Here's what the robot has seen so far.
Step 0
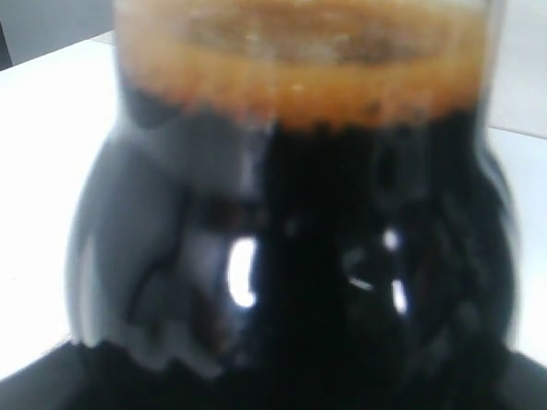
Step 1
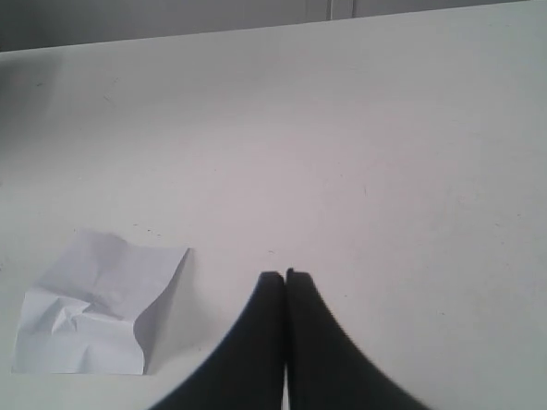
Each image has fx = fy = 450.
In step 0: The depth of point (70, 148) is 0.41 metres.
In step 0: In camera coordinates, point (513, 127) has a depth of 0.48 metres.
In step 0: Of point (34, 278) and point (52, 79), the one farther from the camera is point (52, 79).
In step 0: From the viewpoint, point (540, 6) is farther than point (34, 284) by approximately 0.67 metres.
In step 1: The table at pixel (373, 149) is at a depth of 0.51 metres.
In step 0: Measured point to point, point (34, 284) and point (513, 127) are 0.46 metres apart.
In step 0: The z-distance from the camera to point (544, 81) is 0.59 metres.
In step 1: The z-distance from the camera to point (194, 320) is 0.38 metres.
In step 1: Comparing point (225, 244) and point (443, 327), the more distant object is point (225, 244).
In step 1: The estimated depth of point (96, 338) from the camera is 0.37 metres.
